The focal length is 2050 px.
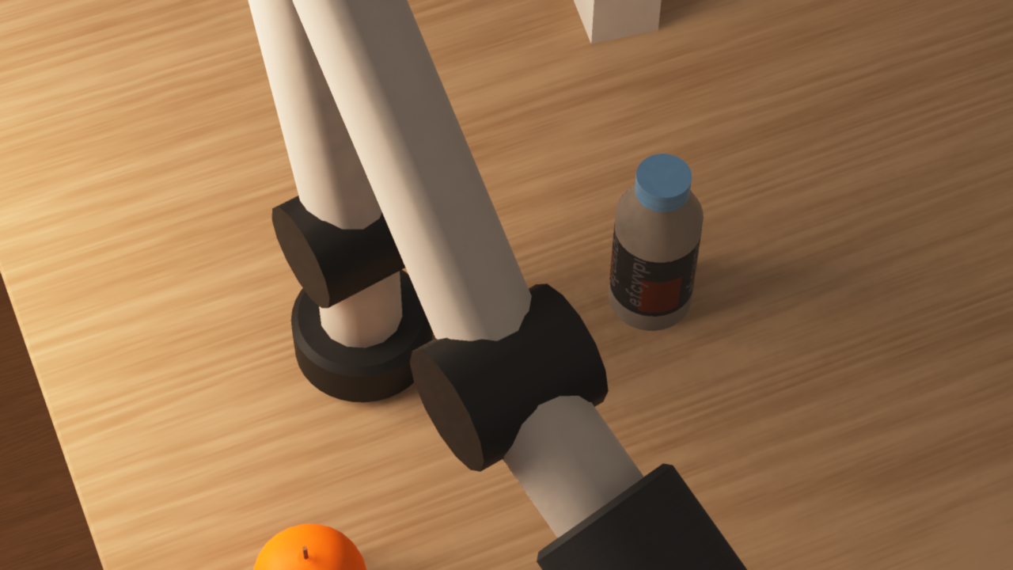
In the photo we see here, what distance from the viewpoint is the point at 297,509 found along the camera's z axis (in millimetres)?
1114

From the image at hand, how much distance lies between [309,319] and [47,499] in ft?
2.984

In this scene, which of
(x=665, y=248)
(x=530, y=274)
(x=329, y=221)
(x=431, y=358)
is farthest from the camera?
(x=530, y=274)

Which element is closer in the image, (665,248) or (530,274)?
(665,248)

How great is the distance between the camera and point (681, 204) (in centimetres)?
110.4

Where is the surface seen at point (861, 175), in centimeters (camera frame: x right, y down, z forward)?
(21.7, -6.7, 124.9)

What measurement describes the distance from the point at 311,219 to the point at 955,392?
1.259ft

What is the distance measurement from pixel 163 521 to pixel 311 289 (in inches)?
6.04

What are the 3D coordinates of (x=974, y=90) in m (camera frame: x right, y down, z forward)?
(0.295, -0.122, 1.288)

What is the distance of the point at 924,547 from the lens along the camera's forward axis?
3.624 ft

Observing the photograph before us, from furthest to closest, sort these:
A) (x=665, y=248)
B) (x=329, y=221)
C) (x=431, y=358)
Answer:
(x=665, y=248), (x=329, y=221), (x=431, y=358)

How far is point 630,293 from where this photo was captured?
1.159 meters

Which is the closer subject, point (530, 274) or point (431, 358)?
point (431, 358)

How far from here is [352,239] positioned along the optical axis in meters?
1.050

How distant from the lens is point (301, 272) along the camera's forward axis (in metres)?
1.082

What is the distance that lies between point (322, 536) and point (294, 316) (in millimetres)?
151

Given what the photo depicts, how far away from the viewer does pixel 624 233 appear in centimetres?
112.2

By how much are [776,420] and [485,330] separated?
321 mm

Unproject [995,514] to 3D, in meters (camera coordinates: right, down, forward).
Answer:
(0.267, 0.125, 1.116)

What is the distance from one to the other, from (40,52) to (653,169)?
0.431m

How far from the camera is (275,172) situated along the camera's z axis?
1.246 meters

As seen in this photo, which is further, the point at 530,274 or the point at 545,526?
the point at 530,274

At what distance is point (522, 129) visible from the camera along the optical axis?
126.7cm
